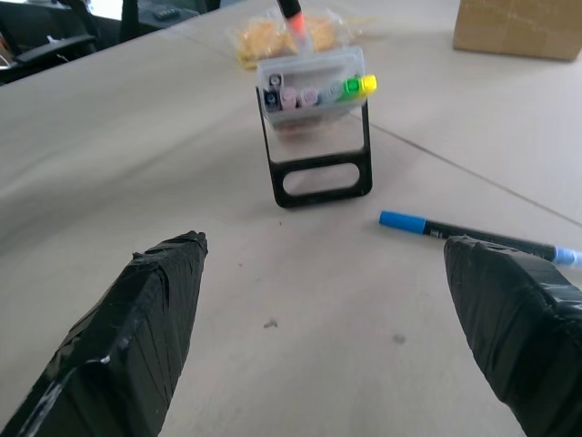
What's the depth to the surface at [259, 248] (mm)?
248 millimeters.
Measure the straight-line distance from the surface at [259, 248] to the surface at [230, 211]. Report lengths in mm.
46 millimeters.
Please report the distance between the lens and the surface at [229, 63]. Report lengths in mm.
475 millimeters.
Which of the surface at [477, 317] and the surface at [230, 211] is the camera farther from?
The surface at [230, 211].
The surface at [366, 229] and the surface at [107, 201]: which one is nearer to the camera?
The surface at [366, 229].
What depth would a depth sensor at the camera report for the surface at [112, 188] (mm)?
315 millimeters.
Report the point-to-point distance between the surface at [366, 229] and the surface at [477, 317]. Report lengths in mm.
167 millimeters.
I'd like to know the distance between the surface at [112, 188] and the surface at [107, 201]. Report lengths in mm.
17 millimeters.
